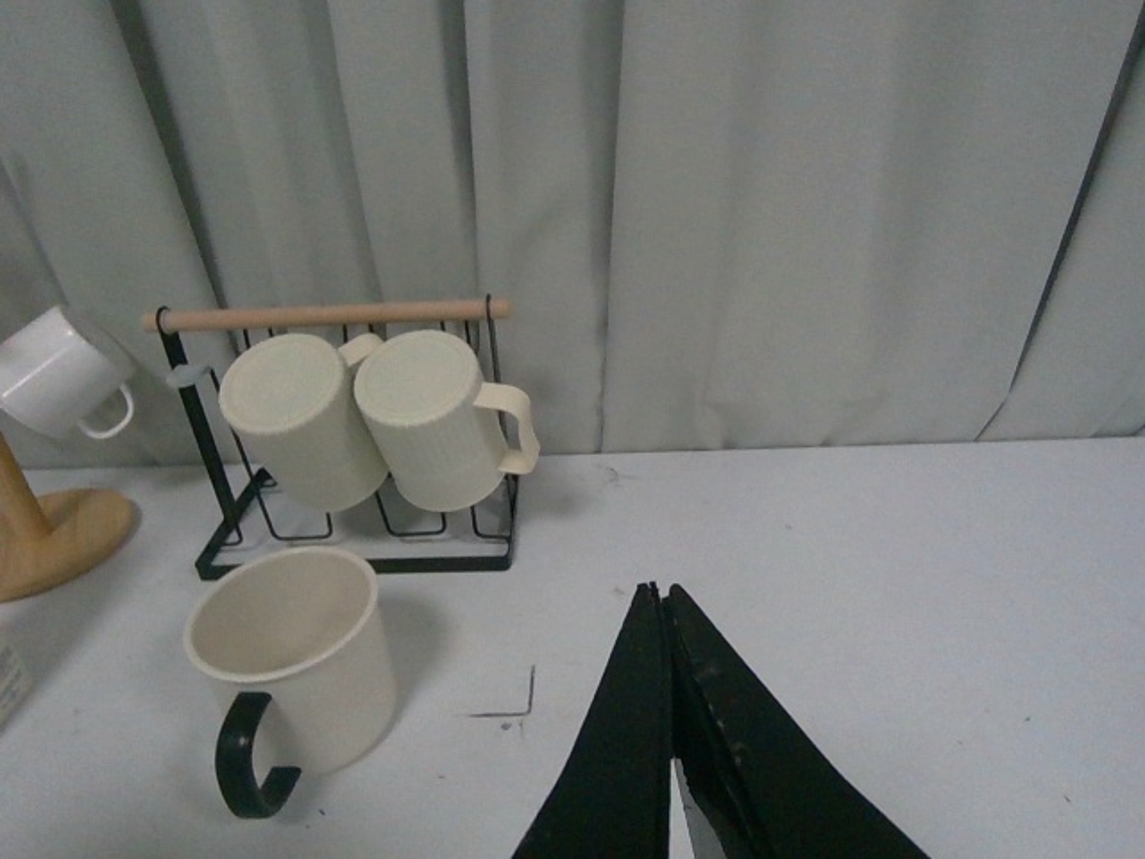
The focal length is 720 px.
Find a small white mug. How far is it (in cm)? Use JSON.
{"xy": [61, 365], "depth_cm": 46.8}
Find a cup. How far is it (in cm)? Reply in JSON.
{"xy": [283, 636], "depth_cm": 40.8}
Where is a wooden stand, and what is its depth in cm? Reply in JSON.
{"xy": [58, 535], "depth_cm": 53.5}
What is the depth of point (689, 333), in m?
0.54
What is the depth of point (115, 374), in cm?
49.3
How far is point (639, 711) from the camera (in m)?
0.07
